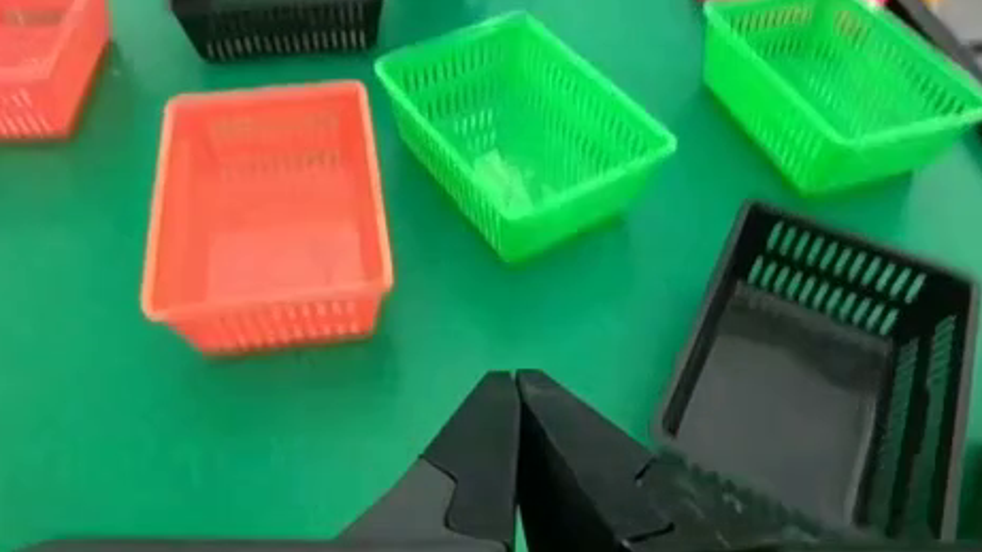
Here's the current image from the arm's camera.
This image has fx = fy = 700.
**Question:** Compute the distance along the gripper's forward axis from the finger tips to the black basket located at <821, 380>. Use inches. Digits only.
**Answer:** 7.8

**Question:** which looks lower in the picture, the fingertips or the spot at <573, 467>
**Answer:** the spot at <573, 467>

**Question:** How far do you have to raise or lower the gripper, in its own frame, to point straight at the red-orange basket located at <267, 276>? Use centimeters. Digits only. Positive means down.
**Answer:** 7.2

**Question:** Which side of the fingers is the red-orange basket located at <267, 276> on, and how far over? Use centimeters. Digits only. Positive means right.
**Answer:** -10.5

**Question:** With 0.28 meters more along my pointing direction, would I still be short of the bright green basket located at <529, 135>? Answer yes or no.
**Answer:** yes

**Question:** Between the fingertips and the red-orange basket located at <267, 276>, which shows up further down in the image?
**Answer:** the fingertips

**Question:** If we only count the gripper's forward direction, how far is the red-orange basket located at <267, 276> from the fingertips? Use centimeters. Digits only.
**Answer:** 25.1

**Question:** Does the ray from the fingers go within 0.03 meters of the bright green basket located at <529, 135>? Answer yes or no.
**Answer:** no

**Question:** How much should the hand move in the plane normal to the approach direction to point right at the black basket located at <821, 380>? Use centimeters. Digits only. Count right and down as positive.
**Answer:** [17.1, 10.6]

